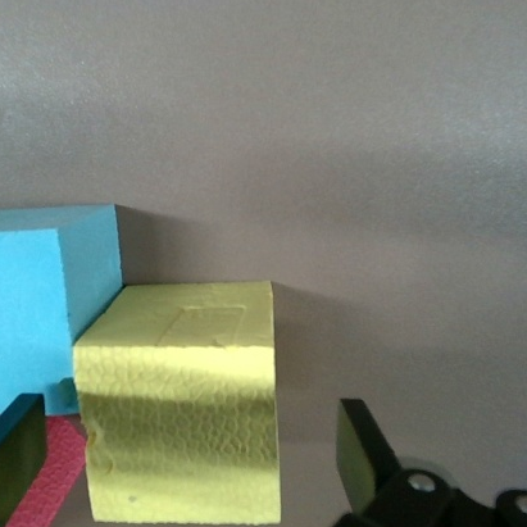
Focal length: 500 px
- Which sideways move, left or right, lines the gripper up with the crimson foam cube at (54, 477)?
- left
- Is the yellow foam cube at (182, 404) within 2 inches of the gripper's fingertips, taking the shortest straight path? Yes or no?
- yes
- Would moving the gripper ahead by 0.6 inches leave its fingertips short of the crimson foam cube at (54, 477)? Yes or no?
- yes
